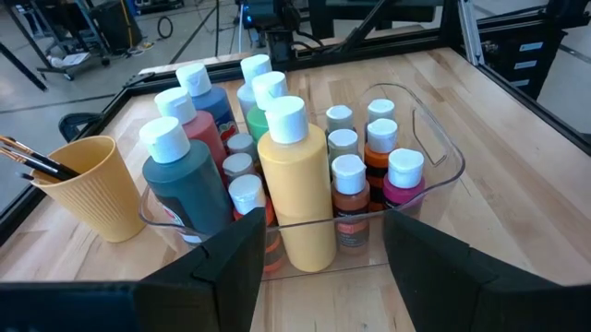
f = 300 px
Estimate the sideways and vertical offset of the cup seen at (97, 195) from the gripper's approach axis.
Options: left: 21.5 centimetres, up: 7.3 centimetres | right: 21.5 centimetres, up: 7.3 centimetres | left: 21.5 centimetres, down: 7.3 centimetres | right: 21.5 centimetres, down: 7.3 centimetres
left: 21.5 centimetres, down: 7.3 centimetres
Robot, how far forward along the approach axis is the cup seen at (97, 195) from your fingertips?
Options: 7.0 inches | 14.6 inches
7.0 inches
